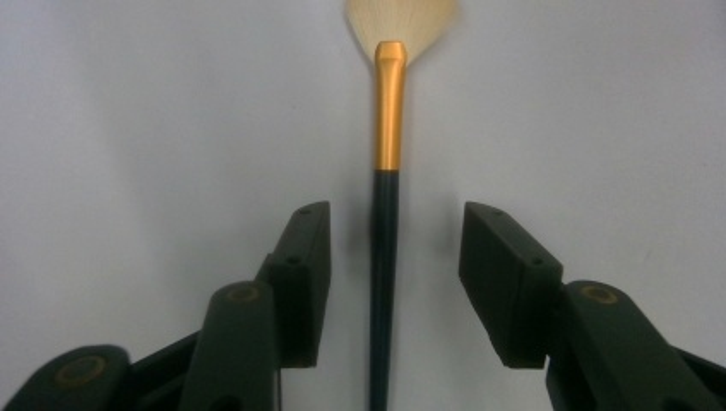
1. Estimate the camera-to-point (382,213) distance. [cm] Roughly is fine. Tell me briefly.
Along the camera's viewing axis, point (382,213) is 11 centimetres out.
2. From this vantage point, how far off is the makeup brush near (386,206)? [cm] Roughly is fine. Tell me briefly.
The z-distance from the camera to the makeup brush near (386,206) is 11 centimetres.
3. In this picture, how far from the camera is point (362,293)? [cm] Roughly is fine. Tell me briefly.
In this image, the depth of point (362,293) is roughly 12 centimetres.
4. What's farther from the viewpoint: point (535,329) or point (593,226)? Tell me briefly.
From the camera's viewpoint, the farther of point (535,329) and point (593,226) is point (593,226).
